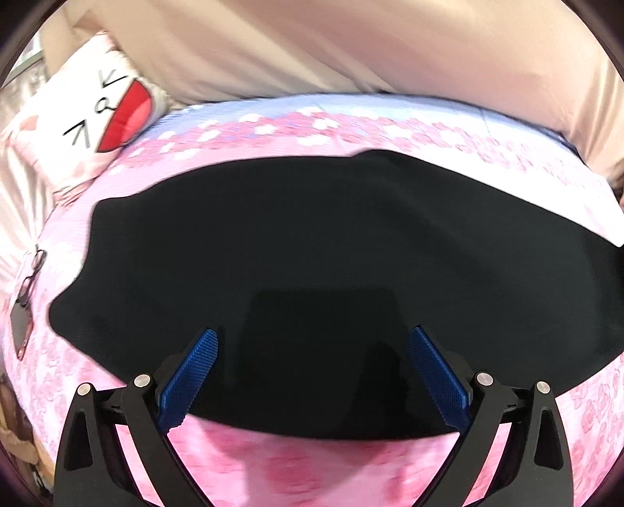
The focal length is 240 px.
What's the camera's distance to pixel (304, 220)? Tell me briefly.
Looks like 0.185 meters.

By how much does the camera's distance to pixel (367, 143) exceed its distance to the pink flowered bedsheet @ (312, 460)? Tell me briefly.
By about 0.174 meters.

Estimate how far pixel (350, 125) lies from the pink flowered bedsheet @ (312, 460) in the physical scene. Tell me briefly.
Around 0.377 meters, point to point.

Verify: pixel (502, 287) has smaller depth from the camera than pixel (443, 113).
yes

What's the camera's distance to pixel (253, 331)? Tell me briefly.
Around 0.141 meters.

